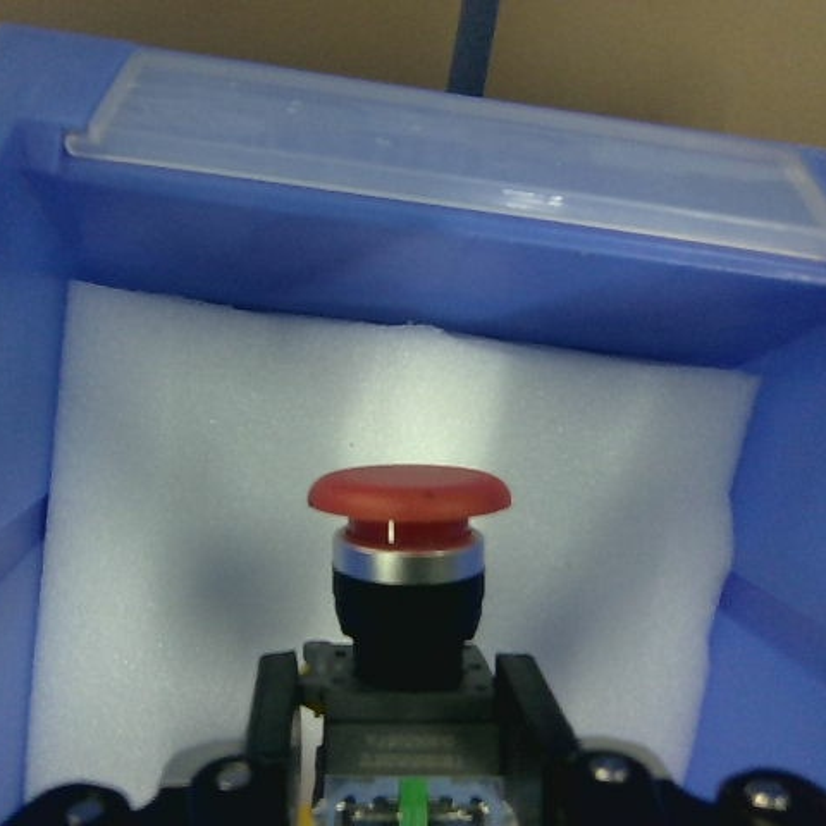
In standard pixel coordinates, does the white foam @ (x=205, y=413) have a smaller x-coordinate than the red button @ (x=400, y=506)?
Yes
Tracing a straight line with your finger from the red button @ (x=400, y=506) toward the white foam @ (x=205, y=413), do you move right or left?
Left
